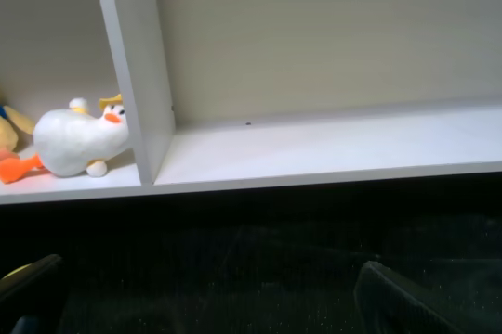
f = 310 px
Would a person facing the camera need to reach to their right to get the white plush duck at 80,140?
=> yes
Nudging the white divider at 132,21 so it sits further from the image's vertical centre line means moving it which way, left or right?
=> left
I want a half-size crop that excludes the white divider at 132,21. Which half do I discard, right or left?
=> left
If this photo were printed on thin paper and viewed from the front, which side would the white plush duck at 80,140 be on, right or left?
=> left
